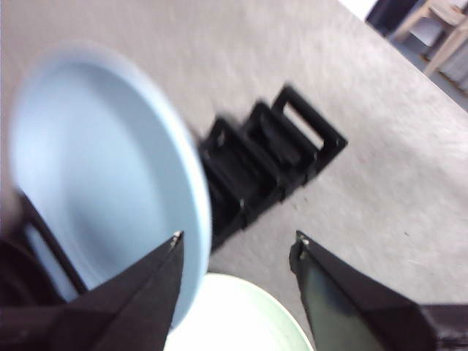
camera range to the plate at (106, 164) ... 26.1 centimetres
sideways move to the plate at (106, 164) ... 10.4 centimetres to the left
